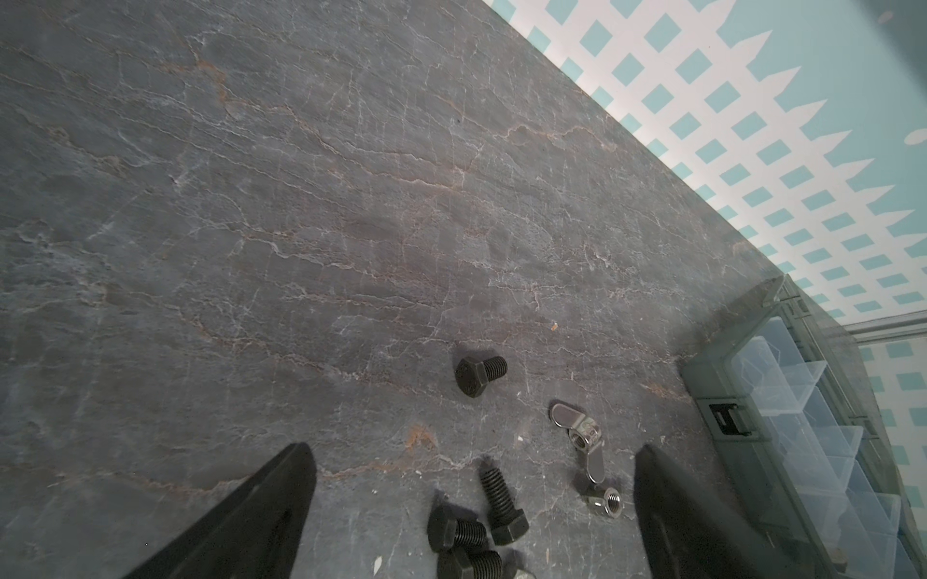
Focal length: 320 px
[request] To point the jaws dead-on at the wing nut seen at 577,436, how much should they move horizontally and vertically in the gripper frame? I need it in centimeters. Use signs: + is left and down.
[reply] -8.3, 11.9
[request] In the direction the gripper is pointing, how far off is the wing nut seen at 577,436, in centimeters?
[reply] 10.4
